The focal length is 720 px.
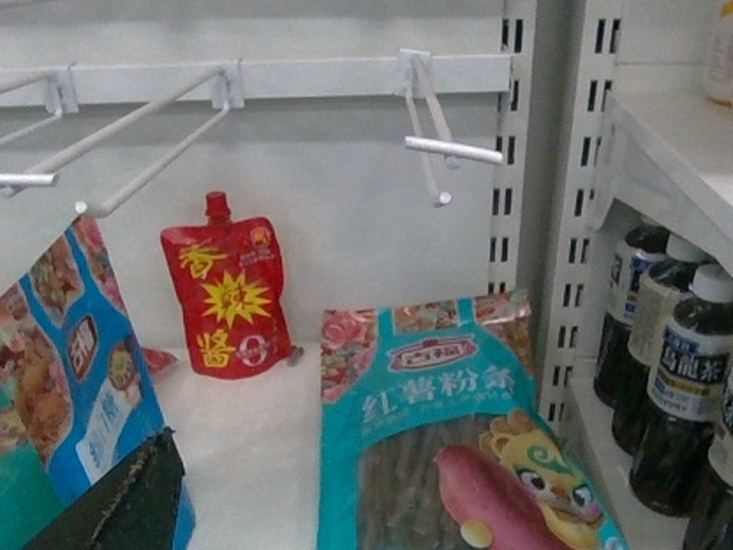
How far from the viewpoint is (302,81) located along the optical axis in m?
0.572

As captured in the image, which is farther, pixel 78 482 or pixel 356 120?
pixel 356 120

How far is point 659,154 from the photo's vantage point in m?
0.470

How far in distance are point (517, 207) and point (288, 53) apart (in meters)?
0.248

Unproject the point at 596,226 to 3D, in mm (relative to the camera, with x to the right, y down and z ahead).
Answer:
(210, -44, 639)

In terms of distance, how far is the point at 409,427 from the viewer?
0.524 meters

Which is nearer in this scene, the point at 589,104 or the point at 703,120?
the point at 703,120

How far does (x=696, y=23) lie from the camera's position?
575 mm

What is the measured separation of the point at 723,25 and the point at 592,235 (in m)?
0.213

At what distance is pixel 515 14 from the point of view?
1.909 ft

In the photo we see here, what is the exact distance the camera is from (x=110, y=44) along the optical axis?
573mm

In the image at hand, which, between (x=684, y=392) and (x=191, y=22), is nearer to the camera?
(x=684, y=392)

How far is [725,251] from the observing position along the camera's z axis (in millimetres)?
373

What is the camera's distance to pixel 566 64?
616 mm

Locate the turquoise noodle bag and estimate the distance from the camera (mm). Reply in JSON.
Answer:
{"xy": [476, 499], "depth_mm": 445}

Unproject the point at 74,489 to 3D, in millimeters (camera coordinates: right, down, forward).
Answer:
(-155, 115, 380)

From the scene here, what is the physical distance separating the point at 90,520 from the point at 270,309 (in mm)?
574
